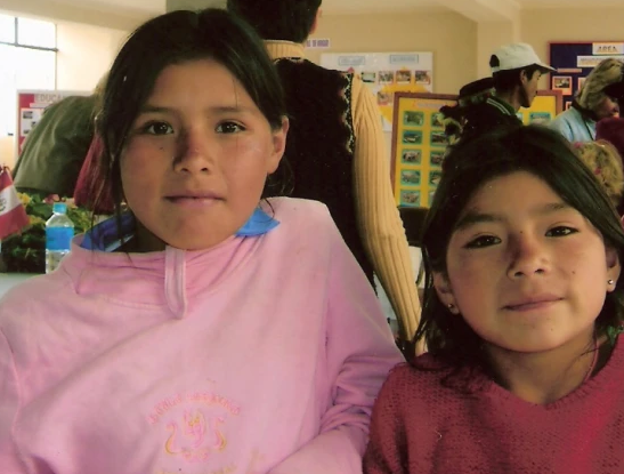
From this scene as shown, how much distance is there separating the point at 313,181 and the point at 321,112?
137 mm

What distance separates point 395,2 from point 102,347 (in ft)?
31.2

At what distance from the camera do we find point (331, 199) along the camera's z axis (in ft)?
5.83

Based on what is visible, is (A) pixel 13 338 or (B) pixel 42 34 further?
(B) pixel 42 34

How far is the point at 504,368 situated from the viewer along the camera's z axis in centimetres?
92

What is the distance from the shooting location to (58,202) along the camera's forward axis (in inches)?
95.3

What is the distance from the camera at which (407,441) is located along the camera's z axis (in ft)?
2.83

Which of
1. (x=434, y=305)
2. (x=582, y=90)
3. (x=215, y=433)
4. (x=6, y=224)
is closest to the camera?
(x=215, y=433)

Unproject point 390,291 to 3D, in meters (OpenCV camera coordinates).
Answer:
(0.16, 0.11, 1.75)

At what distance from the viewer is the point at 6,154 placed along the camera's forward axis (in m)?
10.9

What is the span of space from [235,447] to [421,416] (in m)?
0.19

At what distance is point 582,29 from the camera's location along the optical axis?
982 centimetres

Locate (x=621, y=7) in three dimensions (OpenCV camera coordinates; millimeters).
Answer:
(3390, -2515, 9649)

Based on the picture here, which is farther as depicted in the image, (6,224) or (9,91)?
(9,91)

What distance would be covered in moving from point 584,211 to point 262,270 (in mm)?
330

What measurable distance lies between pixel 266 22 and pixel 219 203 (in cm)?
111

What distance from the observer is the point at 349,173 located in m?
1.78

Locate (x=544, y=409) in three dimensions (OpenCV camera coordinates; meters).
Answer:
(0.23, 0.17, 0.86)

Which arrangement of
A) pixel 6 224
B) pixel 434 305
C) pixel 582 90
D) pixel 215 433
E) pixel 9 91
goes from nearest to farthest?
pixel 215 433 → pixel 434 305 → pixel 6 224 → pixel 582 90 → pixel 9 91

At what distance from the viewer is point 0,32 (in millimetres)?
11182

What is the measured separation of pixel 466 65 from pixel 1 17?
5.68 meters

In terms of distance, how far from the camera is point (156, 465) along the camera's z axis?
0.81 metres

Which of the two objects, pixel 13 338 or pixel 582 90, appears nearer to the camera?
pixel 13 338
